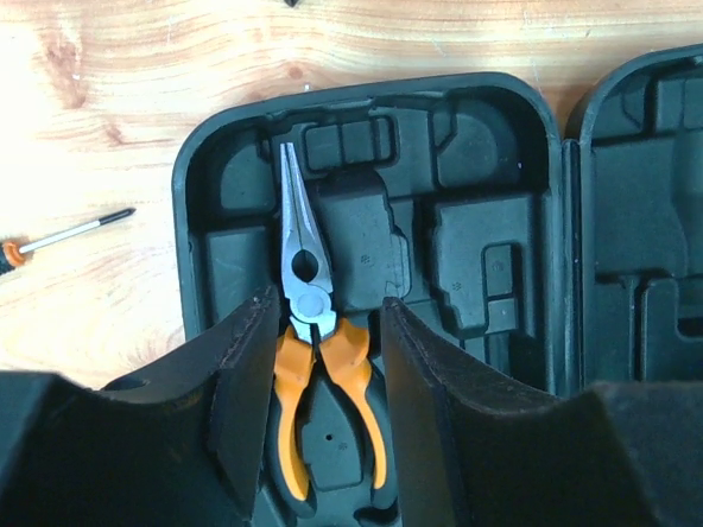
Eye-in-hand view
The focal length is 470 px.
Question: Which edge of the small screwdriver at pixel column 14, row 254, right or left as the camera sees it, should a person grab to hold it at the end farthest from the gripper?
Answer: Left

Question: If the orange-handled pliers at pixel column 306, row 272 is dragged toward the small screwdriver at pixel column 14, row 254, which side of the orange-handled pliers at pixel column 306, row 272 leads, right or left?
Answer: Left

Question: Which thirds line could the tool case at pixel column 187, row 195 reach without crossing the centre of the frame: right or left?
Answer: Left

